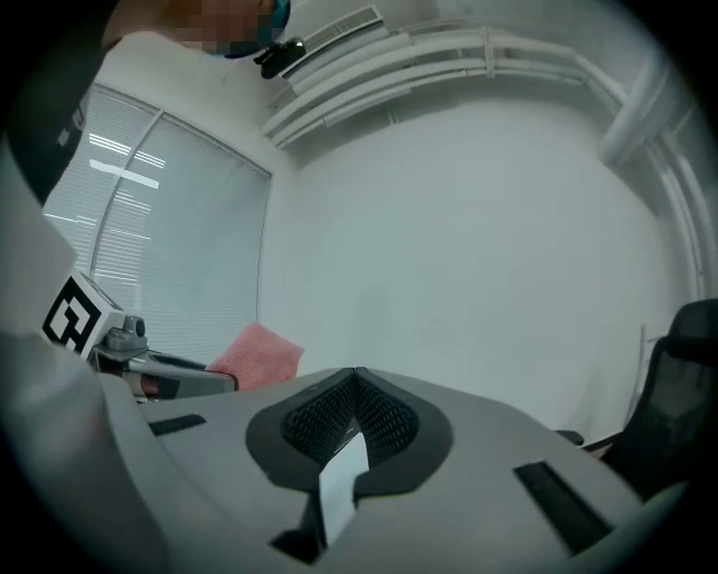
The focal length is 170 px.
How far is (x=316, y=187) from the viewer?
1403 mm

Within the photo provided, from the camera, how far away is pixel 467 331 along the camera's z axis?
0.778m

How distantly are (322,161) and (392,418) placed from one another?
1934 mm

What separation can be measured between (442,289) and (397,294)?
0.821 feet

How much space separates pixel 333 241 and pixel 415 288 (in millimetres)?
659

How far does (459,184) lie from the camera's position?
2.850ft

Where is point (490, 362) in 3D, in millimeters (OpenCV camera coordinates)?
(680, 401, 699)

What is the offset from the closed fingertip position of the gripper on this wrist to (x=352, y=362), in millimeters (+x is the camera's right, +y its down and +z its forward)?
(-32, 432, 894)

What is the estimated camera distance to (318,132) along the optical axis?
160.0 centimetres

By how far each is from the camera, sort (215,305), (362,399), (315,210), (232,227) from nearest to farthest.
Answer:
(362,399)
(215,305)
(232,227)
(315,210)

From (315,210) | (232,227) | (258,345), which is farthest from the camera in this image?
(315,210)

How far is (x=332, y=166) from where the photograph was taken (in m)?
1.372

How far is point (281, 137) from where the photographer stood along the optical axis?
1322mm

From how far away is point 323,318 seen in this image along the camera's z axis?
1.115 m

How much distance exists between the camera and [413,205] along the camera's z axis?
0.989 m

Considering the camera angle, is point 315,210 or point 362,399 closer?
point 362,399

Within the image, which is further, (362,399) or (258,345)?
(258,345)

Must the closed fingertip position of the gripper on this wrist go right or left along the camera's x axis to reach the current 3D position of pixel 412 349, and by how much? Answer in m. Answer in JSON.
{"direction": "right", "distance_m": 0.301}

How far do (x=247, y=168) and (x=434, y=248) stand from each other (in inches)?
66.83

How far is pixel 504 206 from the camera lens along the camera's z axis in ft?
2.429

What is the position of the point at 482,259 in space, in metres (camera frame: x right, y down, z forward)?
(0.664, -0.138, 0.784)

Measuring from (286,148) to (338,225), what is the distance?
1.349 metres

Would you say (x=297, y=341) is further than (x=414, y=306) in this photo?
Yes

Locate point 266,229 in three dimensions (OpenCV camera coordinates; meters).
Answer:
(-0.797, -0.482, 1.314)

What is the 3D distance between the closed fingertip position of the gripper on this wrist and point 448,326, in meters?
0.877

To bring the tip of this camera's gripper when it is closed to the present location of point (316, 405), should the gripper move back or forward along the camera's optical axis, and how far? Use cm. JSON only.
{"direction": "back", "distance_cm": 3.8}

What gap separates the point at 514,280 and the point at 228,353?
3.602 feet
